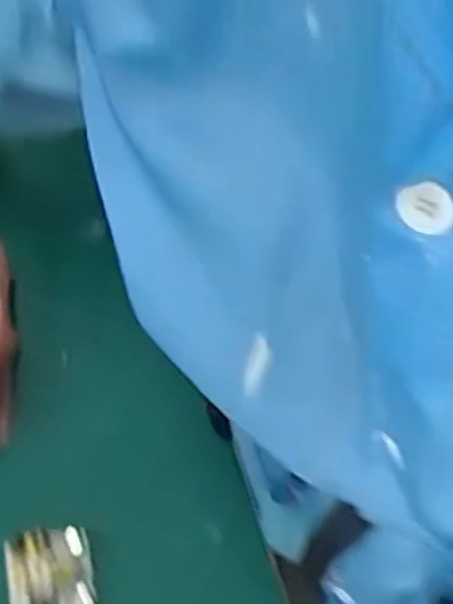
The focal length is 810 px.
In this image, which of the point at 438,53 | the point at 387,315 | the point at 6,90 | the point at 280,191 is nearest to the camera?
the point at 438,53

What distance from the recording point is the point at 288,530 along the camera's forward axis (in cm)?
52.2

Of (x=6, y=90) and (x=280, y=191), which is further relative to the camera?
(x=6, y=90)

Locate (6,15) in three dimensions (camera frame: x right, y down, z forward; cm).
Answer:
(-15.8, -20.6, 62.2)

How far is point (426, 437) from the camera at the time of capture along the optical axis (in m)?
0.30

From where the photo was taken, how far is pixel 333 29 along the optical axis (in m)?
0.27

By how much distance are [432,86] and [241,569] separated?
52.3cm

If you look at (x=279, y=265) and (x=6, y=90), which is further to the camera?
(x=6, y=90)

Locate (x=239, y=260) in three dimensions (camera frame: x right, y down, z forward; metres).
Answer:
(0.006, -0.017, 0.347)

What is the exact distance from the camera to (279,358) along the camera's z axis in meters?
0.35

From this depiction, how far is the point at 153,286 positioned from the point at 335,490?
0.13 m

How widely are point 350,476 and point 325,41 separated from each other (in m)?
0.20

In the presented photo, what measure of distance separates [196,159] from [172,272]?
1.98 inches

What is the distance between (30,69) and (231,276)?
1.124ft

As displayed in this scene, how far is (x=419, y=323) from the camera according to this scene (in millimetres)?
277

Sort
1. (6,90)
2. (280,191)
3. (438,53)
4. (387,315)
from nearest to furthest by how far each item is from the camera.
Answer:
(438,53) < (387,315) < (280,191) < (6,90)

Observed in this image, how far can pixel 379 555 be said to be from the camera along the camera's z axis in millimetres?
464

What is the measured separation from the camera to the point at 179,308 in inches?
14.04

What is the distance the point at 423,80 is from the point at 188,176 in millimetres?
131

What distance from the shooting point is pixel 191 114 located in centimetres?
32.5

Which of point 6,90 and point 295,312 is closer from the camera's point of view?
point 295,312

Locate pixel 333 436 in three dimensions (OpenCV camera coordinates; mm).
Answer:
(50, 63, 372)

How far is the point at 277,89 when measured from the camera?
0.31 m
